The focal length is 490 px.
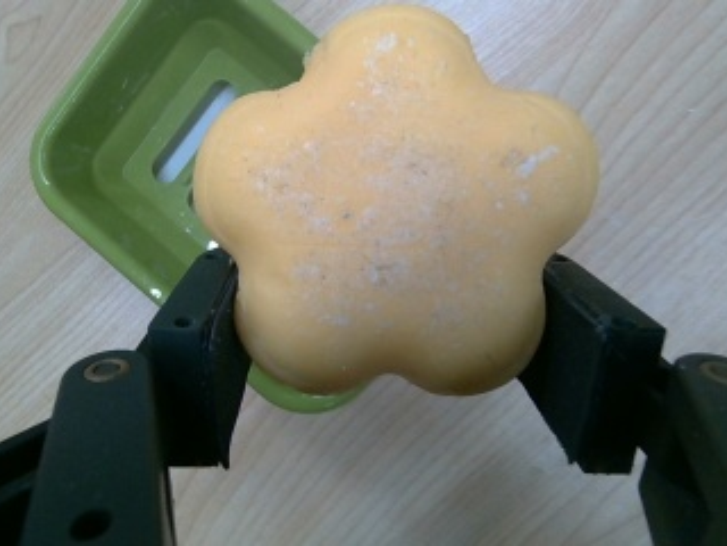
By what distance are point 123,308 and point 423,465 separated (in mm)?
130

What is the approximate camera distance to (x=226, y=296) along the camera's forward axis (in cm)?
7.9

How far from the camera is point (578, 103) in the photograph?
0.569 ft

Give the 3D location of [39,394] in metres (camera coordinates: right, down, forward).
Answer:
(-0.133, 0.050, 0.192)

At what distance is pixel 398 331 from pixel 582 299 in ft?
0.10

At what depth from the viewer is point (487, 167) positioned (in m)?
0.07

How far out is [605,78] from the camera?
0.568 ft

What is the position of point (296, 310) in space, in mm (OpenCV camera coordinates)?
(-10, 6, 73)

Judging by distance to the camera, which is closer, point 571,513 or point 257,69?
point 257,69

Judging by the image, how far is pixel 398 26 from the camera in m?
0.07

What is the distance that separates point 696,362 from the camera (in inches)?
2.83

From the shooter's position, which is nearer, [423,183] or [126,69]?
[423,183]

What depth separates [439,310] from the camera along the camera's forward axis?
2.94 inches

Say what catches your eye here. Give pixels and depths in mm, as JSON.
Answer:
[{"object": "flower-shaped orange soap", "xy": [396, 194], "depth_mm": 71}, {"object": "green soap dish", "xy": [92, 171], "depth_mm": 158}]

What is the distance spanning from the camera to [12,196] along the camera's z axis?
18.6cm

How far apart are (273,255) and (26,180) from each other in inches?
6.63

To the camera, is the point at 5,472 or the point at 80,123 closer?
the point at 5,472

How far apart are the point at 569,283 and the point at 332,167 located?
44 mm
